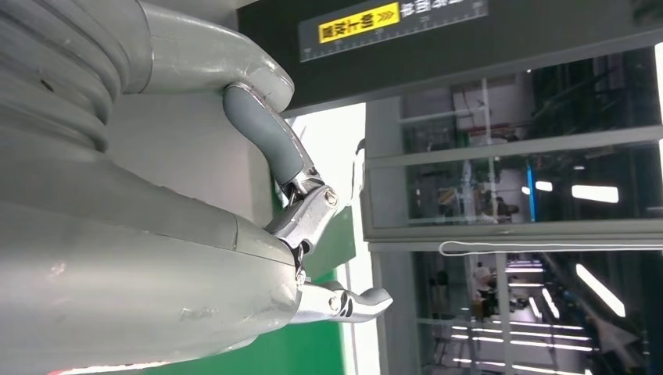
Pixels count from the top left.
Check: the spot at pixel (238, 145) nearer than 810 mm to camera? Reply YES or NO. YES
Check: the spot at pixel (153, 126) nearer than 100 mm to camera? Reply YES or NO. NO
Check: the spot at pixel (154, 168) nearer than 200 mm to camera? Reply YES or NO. NO
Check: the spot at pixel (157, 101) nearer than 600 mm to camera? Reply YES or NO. YES
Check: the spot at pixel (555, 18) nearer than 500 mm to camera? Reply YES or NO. YES
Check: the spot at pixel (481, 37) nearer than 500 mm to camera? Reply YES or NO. YES
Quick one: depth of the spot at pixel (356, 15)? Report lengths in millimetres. 327
